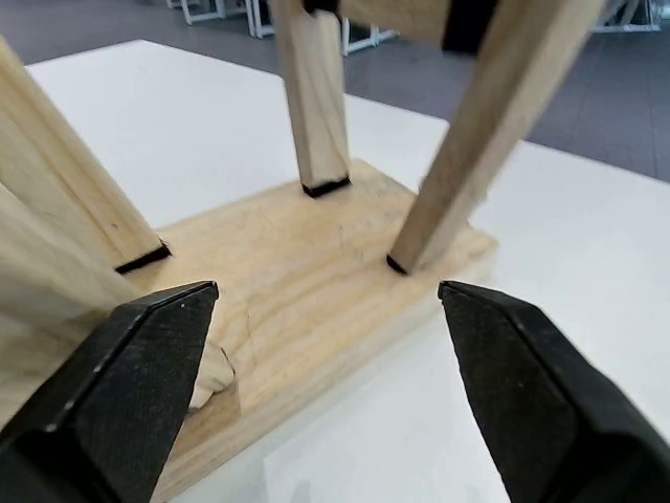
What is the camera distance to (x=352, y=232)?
0.670 ft

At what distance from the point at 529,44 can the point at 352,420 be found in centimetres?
15.6

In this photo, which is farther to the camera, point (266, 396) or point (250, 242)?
point (250, 242)

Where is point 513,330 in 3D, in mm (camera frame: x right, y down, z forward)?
(37, 12, 65)

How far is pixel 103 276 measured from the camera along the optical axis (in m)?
0.079

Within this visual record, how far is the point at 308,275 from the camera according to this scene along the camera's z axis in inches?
7.07

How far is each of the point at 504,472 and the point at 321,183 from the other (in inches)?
7.82

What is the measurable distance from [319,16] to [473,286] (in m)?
0.159

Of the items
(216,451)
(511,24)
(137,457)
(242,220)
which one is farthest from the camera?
(242,220)

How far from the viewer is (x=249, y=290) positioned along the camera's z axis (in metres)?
0.172

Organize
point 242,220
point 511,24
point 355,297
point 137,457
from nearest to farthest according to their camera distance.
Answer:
point 137,457
point 511,24
point 355,297
point 242,220

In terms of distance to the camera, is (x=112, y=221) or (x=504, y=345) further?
(x=112, y=221)

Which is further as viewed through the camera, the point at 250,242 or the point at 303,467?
the point at 250,242

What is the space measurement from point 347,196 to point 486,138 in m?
0.126

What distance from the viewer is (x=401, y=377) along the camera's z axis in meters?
0.168

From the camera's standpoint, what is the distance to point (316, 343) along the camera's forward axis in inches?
5.90

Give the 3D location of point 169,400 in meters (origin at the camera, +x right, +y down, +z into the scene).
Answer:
(-0.037, 0.029, 0.072)

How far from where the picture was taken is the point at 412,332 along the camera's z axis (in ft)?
0.608

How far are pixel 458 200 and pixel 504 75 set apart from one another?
0.048 m

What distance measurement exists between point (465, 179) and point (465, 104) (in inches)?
1.07

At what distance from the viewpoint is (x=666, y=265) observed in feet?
0.738

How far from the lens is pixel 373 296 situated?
6.64 inches

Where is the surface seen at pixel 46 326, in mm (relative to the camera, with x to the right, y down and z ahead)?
(-59, 11, 66)
